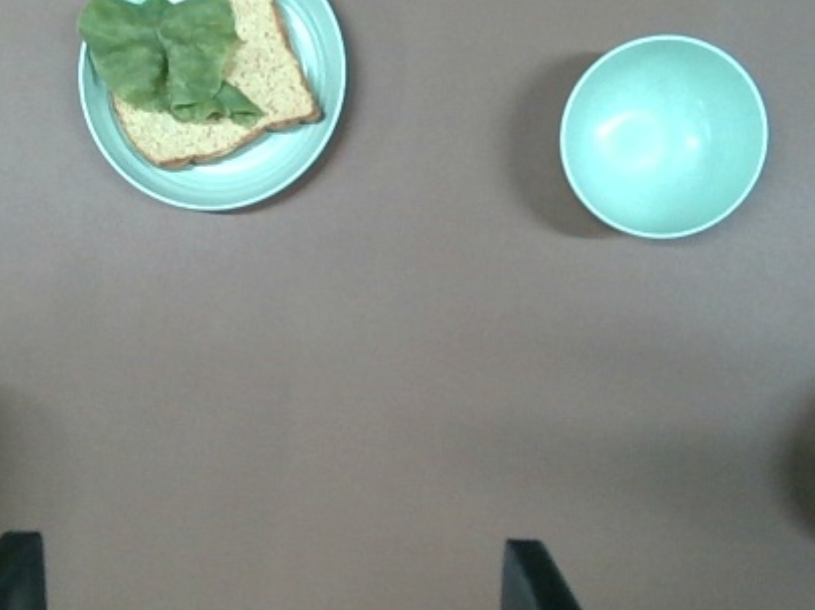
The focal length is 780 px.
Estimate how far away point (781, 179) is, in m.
0.56
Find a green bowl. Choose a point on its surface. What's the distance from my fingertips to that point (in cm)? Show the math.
Where the fingertips would meet: at (274, 581), depth ≈ 16.4 cm
Green bowl: at (663, 119), depth ≈ 55.6 cm
Forward = object depth - fingertip depth = 55.6 - 16.4 = 39.2 cm
Right of the fingertips ≈ 25.4 cm
Down from the fingertips ≈ -18.3 cm
Total distance = √(forward² + right² + down²) = √(39.2² + 25.4² + (-18.3)²) = 50.2 cm
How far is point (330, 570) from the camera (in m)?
0.61
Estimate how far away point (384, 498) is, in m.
0.60
